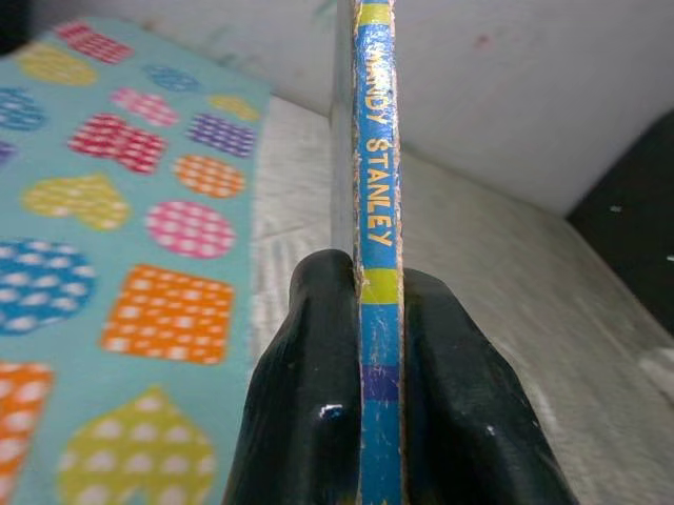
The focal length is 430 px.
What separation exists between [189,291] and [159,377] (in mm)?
132

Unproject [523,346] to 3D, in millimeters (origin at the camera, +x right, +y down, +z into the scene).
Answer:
(348, 183, 826)

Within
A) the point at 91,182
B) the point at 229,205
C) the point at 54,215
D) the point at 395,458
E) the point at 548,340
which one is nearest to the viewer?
the point at 395,458

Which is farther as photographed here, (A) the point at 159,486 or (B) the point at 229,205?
(B) the point at 229,205

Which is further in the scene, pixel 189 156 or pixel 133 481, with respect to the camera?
pixel 189 156

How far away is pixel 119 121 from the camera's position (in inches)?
30.03

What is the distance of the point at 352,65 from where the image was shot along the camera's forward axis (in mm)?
85

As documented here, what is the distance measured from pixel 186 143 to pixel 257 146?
16.6cm

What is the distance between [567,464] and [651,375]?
0.509m

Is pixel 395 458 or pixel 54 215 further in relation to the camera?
pixel 54 215

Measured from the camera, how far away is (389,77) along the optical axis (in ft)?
0.275

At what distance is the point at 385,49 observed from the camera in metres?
0.086

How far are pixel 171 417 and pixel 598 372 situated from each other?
0.849 meters

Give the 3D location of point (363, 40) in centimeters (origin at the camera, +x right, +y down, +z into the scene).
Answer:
(0.4, -4.2, 8.5)

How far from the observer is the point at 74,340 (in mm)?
439

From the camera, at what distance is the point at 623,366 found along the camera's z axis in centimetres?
97.0

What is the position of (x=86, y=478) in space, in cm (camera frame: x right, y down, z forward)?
(-21.4, 18.9, 35.6)

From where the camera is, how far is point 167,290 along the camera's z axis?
54.2 centimetres

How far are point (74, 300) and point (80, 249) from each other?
3.25 inches

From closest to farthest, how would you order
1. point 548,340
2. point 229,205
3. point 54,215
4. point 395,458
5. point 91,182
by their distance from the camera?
point 395,458 < point 54,215 < point 91,182 < point 229,205 < point 548,340

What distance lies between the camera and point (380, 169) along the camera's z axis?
76 mm

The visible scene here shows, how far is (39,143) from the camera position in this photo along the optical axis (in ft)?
2.067

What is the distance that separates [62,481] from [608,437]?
2.615ft
